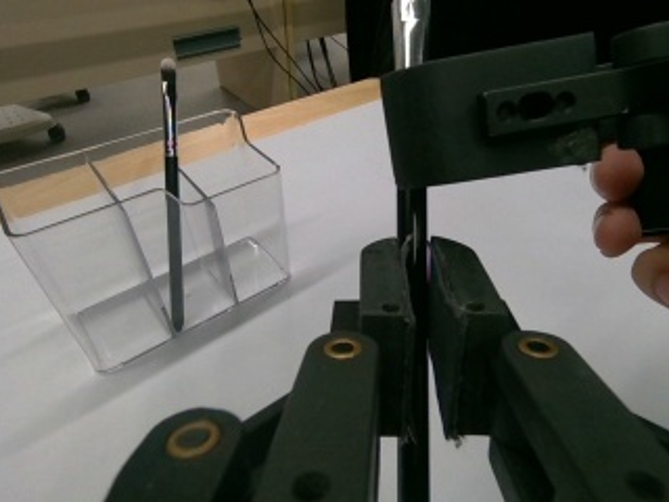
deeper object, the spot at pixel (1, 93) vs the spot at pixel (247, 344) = spot at pixel (1, 93)
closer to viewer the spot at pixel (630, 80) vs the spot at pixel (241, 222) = spot at pixel (630, 80)
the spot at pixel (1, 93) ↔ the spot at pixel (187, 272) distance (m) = 1.273
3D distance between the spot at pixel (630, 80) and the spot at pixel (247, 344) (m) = 0.237
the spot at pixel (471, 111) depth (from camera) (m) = 0.085
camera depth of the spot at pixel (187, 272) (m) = 0.253
